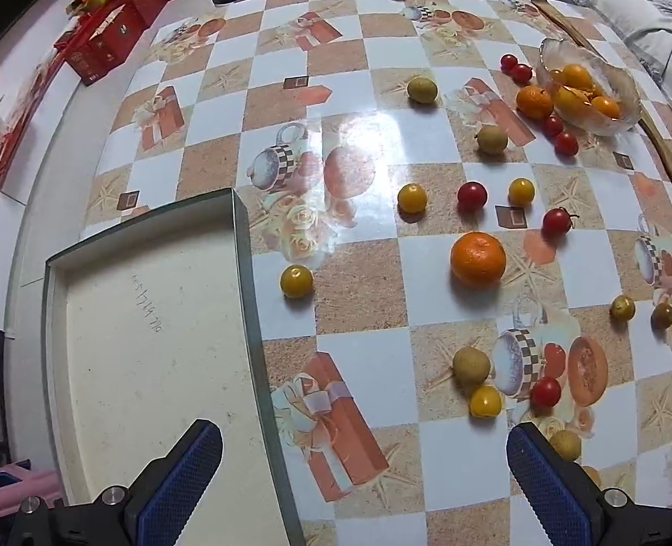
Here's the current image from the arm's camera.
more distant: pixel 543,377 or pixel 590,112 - pixel 590,112
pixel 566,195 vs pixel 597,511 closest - pixel 597,511
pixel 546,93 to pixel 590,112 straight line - 1.8 inches
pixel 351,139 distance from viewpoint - 11.2 inches
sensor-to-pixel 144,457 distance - 8.4 inches
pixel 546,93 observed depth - 9.9 inches
